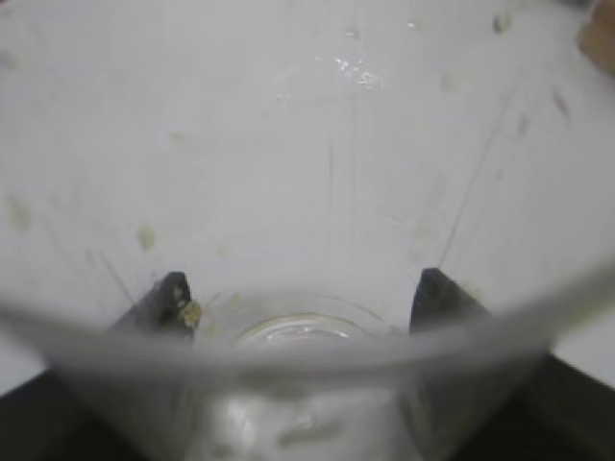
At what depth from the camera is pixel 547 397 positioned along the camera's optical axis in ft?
0.230

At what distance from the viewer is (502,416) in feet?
0.257

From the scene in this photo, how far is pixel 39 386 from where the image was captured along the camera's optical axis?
0.071 metres

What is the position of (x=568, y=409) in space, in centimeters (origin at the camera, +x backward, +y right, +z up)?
(-6.6, 3.6, -2.7)

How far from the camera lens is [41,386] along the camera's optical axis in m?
0.071

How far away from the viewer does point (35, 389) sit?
7.0cm

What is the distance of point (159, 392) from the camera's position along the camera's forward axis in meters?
0.095

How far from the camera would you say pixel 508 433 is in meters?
0.076

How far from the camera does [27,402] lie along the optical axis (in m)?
0.066

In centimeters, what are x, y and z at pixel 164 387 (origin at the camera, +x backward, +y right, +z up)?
(-9.8, -3.0, -3.6)

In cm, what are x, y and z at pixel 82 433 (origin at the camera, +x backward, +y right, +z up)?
(-5.9, -2.8, -2.7)

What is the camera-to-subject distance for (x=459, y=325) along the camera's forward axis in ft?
0.323
